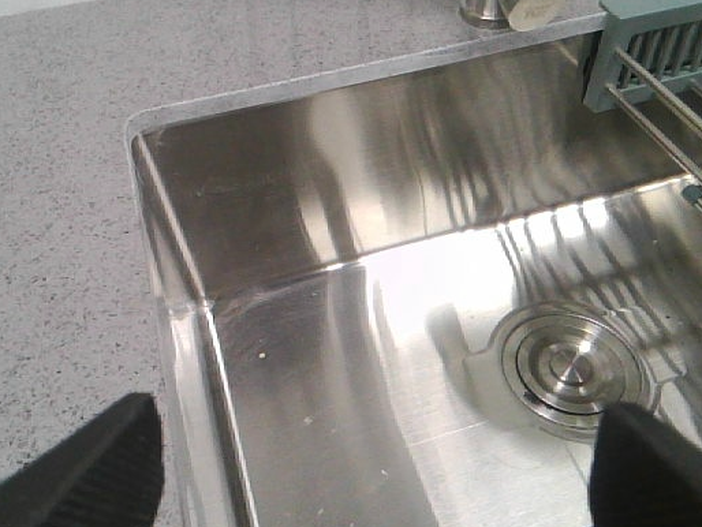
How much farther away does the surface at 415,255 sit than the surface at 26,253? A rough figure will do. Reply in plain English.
The front-to-back separation from the surface at 26,253 back to the surface at 415,255 is 16 centimetres.
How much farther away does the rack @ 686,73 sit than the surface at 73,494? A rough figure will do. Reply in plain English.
The front-to-back separation from the surface at 73,494 back to the rack @ 686,73 is 43 centimetres.
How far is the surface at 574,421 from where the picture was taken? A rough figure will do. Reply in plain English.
Relative to the camera, the surface at 574,421 sits at a depth of 55 centimetres.
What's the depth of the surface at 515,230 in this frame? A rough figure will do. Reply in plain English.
The camera depth at the surface at 515,230 is 66 centimetres.
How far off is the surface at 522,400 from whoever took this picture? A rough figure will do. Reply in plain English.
The surface at 522,400 sits 56 centimetres from the camera.
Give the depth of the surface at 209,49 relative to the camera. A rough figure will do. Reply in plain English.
Measured from the camera, the surface at 209,49 is 51 centimetres away.
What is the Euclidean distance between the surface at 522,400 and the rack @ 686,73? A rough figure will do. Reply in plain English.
From the surface at 522,400 to the rack @ 686,73 it is 29 centimetres.
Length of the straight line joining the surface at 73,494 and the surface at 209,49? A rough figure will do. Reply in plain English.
The direct distance between the surface at 73,494 and the surface at 209,49 works out to 47 centimetres.
